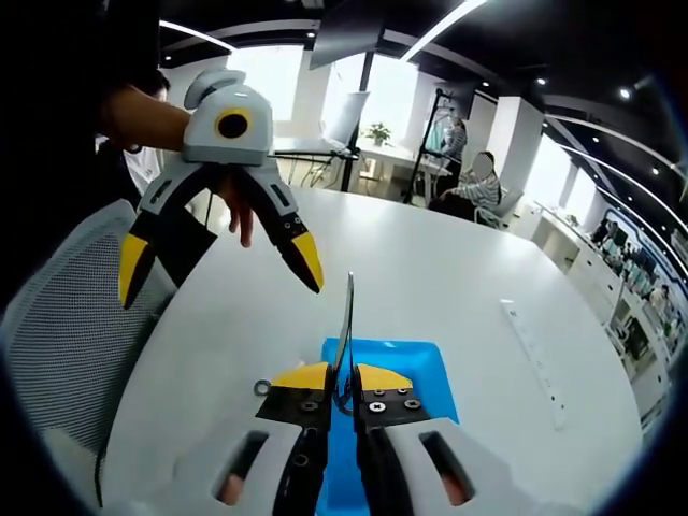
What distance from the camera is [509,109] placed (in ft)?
8.181

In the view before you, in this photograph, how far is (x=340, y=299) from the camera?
0.324 meters

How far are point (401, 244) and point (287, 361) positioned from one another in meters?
0.359

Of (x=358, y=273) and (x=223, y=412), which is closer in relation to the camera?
(x=223, y=412)

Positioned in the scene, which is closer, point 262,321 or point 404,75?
point 262,321

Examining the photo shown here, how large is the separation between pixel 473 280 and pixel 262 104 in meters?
0.479

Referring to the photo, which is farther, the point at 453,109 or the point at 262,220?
the point at 453,109

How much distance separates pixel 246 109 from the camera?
12.4 centimetres

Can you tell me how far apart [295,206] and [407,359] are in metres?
0.192

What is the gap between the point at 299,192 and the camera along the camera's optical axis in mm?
641

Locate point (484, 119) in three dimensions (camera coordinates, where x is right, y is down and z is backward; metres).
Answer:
(2.540, -2.625, -2.970)

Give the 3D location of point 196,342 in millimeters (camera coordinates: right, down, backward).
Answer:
(-175, 93, -213)

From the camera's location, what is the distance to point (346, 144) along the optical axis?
0.726 meters

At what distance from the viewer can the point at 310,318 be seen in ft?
0.932

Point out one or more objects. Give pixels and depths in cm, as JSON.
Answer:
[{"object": "container", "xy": [414, 360], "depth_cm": 22.4}, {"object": "lone washer", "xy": [260, 388], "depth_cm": 19.3}]

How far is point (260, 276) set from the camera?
32.9 cm

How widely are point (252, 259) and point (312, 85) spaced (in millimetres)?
4067

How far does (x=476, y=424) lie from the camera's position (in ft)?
0.602
